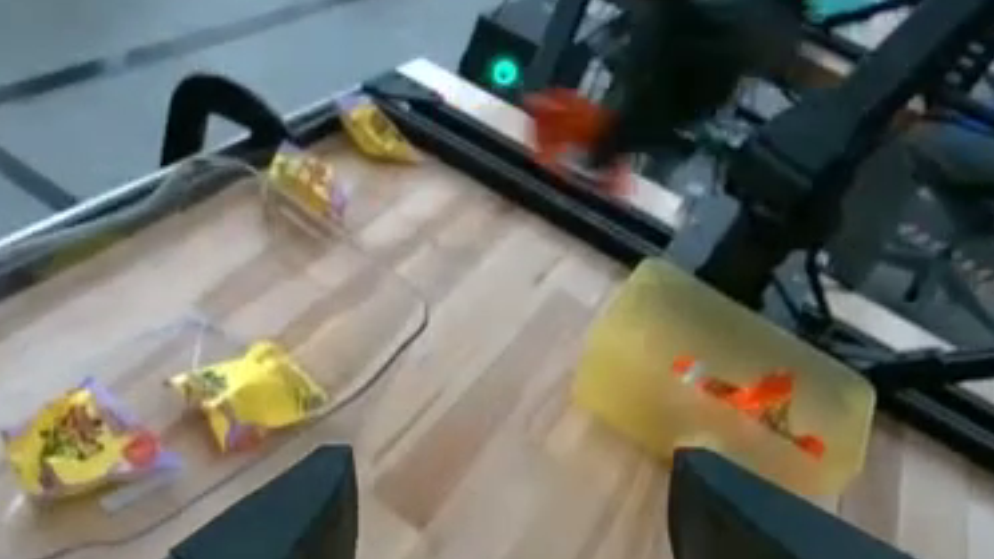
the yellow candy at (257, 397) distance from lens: 47.4 centimeters
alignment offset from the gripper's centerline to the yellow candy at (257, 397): 11.3 centimeters left, 13.5 centimeters down
